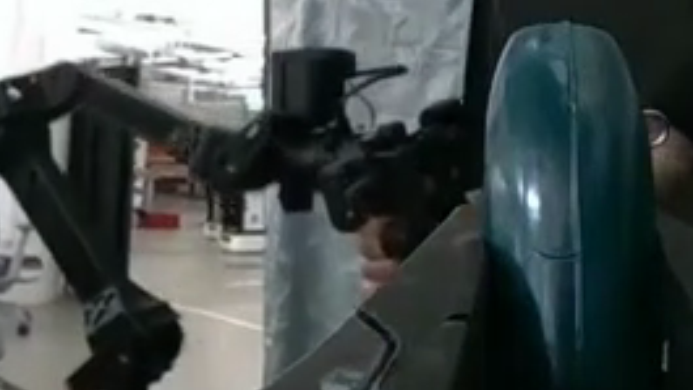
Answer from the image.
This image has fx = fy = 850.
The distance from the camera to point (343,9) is 94.3 in.
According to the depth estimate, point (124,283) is 32.9 in from the camera.
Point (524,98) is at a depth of 3.7 in.
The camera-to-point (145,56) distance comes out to 197.8 in.
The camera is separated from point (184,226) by 209.3 in.
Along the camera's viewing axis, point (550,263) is 3.3 in out.
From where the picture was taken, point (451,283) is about 3.3 in away.
